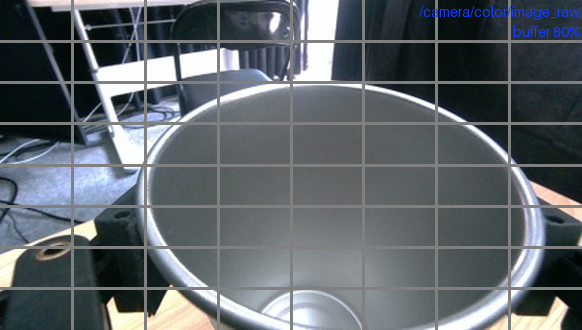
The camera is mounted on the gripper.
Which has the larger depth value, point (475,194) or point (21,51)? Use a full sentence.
Looking at point (475,194) and point (21,51), the one further back is point (21,51).
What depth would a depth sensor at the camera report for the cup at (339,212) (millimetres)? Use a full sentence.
Seen from the camera, the cup at (339,212) lies at a depth of 135 mm.
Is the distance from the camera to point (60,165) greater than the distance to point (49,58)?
yes
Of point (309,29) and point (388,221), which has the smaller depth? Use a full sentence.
Between point (388,221) and point (309,29), the nearer to the camera turns out to be point (388,221).
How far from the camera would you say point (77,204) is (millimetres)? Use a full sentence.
In camera coordinates, point (77,204) has a depth of 1260 mm.
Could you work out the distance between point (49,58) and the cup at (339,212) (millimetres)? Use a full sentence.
The estimated distance from the cup at (339,212) to point (49,58) is 1484 mm.
